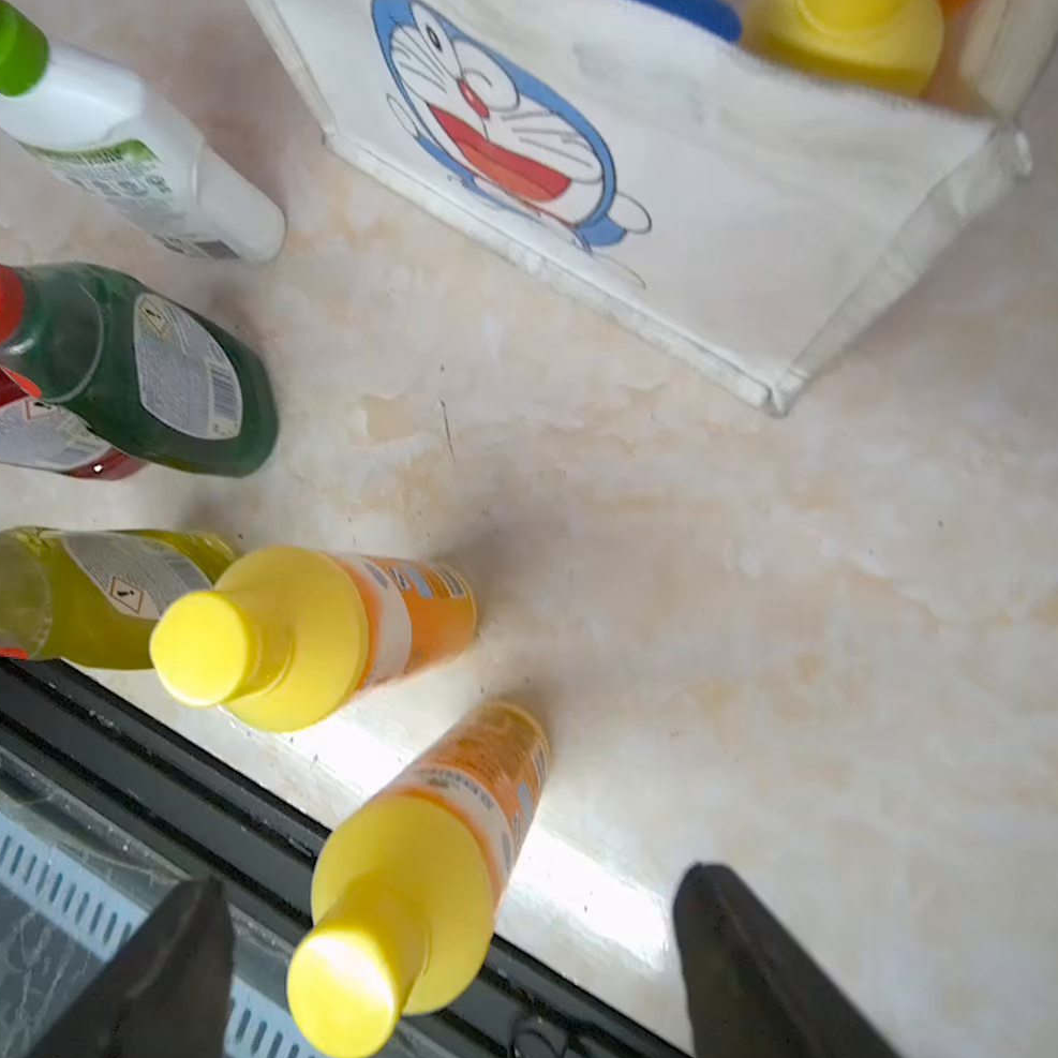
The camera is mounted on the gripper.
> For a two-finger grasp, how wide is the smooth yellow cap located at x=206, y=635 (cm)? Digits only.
2.7
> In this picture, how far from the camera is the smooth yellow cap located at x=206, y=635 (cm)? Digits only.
18.3
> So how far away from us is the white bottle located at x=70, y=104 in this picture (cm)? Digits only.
31.8
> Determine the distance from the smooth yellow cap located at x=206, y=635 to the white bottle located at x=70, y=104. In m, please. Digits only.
0.260
